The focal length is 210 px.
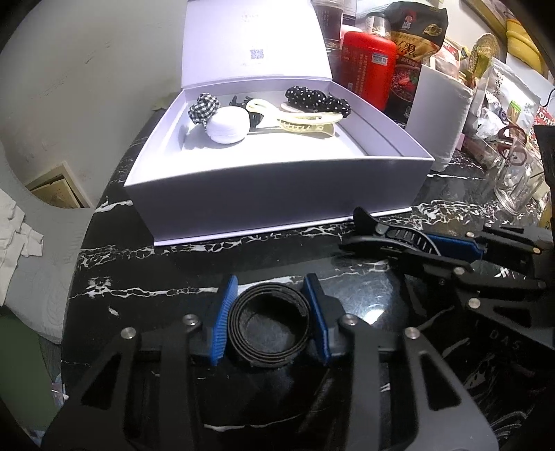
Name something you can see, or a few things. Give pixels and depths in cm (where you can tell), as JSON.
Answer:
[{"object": "box lid", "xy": [250, 41], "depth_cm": 23.2}, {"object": "gingham scrunchie", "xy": [204, 107], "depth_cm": 18.5}, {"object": "glass mug", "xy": [517, 173]}, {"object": "white round case", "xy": [227, 125], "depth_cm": 20.6}, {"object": "black dotted scrunchie", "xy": [317, 99], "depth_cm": 22.0}, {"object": "cream hair clip", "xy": [305, 123], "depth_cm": 23.1}]

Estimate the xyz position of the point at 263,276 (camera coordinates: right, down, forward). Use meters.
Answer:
(-0.004, 0.034, 0.133)

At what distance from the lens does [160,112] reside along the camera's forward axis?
1.108 ft

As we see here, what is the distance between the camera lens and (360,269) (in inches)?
5.30

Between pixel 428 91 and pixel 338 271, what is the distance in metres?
0.233

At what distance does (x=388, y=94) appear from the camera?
30.6 cm

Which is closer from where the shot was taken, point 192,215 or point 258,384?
point 258,384

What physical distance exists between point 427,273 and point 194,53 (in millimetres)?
370

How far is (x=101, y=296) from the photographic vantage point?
115 mm

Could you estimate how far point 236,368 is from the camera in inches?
3.77

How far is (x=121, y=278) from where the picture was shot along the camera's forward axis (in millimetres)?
126

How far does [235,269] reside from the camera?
136mm

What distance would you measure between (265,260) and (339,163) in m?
0.078

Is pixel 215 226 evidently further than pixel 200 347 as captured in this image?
Yes

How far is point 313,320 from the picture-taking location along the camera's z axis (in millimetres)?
92

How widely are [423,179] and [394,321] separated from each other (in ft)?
0.373

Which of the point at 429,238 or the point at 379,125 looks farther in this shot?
the point at 379,125

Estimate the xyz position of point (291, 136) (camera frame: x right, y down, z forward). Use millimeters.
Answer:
(25, -104, 242)
